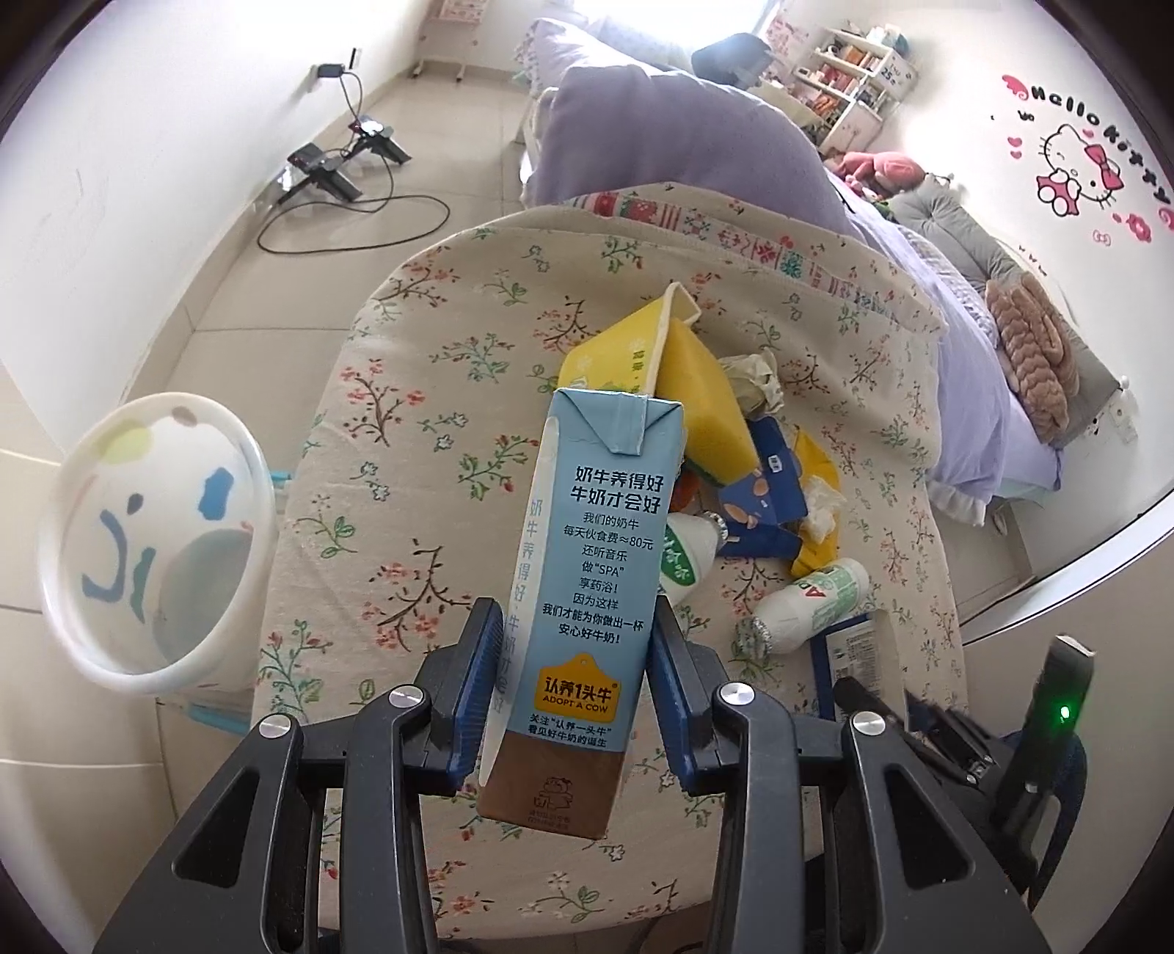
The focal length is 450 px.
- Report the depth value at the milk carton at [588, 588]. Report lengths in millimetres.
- The milk carton at [588, 588] sits about 102 mm away.
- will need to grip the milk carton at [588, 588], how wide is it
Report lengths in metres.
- I'd say 0.034 m.
